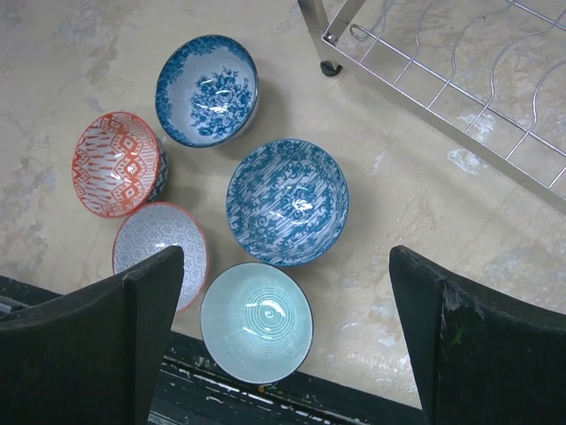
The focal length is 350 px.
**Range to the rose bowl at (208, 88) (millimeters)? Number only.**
400

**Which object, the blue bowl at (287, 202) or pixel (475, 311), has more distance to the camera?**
blue bowl at (287, 202)

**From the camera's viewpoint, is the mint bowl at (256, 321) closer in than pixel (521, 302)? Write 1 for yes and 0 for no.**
0

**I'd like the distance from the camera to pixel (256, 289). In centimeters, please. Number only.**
36.5

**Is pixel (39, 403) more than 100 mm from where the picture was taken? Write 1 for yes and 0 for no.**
0

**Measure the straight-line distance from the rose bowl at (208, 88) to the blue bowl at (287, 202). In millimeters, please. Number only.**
164

